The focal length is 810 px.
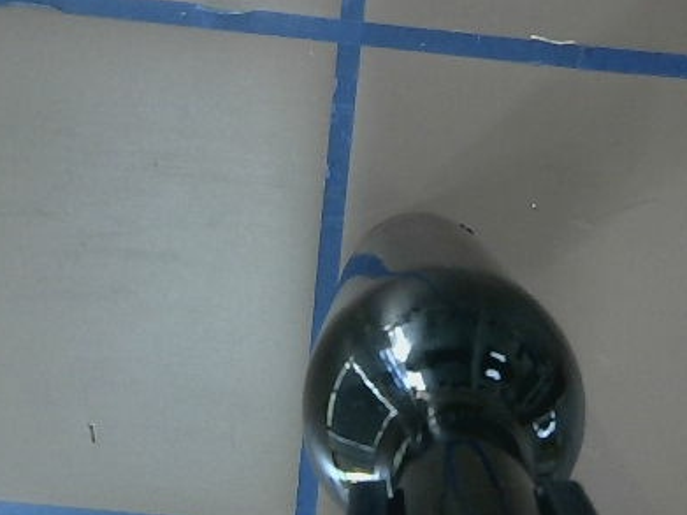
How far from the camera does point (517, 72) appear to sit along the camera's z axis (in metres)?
0.341

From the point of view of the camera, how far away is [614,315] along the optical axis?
0.363 metres

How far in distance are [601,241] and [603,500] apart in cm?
12.7

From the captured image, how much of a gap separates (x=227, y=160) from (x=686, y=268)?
0.210 m

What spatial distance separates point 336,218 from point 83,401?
0.147m

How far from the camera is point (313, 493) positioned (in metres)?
0.394

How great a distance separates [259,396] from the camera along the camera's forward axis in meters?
0.384

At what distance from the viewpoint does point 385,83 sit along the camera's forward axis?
34.6cm

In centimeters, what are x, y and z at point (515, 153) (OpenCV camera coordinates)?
(7.5, -4.5, 34.9)

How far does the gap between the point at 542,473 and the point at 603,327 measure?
0.569 ft

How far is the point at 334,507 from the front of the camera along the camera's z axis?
1.296ft

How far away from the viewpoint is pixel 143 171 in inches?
14.28

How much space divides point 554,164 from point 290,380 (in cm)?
15.5

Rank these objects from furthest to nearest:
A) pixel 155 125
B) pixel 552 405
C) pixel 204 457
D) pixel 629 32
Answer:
pixel 204 457 > pixel 155 125 > pixel 629 32 > pixel 552 405

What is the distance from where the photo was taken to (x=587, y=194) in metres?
0.351

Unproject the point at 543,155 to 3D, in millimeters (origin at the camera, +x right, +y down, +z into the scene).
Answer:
(87, -44, 348)

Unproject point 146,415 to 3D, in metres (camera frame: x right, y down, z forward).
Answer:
(-0.091, 0.074, 0.390)

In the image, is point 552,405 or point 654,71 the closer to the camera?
point 552,405

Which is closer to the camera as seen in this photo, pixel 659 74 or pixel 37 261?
pixel 659 74

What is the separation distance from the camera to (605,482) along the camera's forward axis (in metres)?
0.383

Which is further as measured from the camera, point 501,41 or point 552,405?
point 501,41

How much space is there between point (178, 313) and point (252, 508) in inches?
4.03

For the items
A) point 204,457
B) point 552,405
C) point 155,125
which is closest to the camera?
point 552,405
